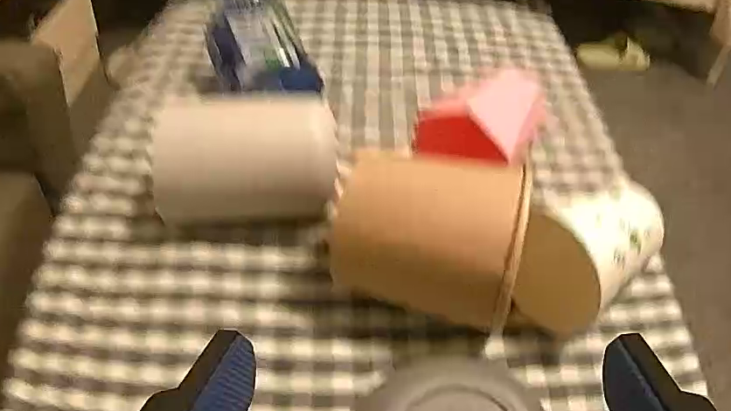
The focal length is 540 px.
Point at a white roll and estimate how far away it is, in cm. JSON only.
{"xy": [243, 157], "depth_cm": 27.3}
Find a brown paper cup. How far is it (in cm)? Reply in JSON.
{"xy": [421, 241], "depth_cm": 24.2}
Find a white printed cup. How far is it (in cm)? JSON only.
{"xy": [609, 241], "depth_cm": 26.1}
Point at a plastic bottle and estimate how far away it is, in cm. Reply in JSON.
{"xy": [256, 40], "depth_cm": 33.6}
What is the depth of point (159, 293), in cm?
27.3
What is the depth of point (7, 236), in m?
0.517
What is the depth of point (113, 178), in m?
0.319
